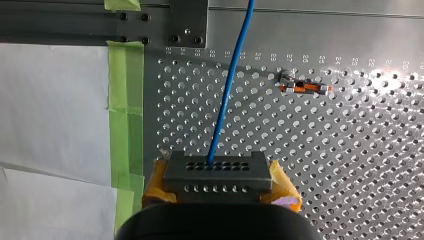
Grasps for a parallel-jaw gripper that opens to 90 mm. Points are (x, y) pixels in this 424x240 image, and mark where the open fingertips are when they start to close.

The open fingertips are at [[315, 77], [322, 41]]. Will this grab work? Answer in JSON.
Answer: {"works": false, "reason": "finger_hits_object"}

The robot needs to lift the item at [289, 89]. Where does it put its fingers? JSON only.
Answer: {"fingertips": [[296, 103], [302, 67]]}

